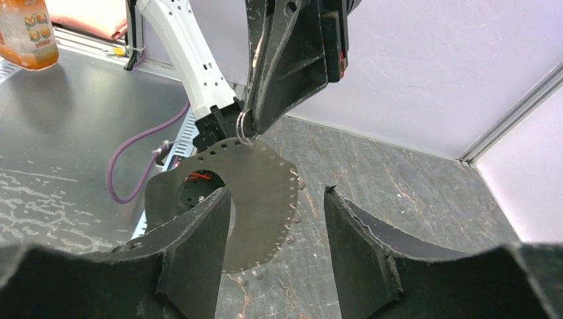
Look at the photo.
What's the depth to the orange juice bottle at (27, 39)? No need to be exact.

approx. 54 centimeters

